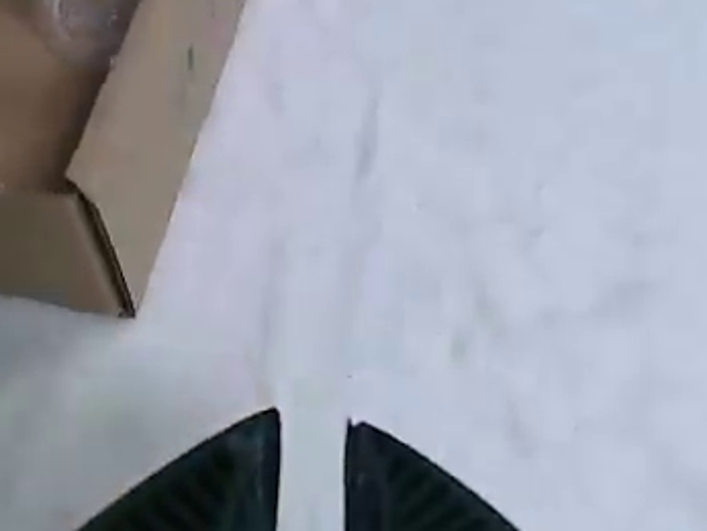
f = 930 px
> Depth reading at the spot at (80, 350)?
7.7 in
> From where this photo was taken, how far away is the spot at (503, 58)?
9.2 in
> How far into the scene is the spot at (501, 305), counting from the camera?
8.0 in
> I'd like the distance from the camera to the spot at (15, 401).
7.4 in
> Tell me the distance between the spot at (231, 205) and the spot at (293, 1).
2.5 in
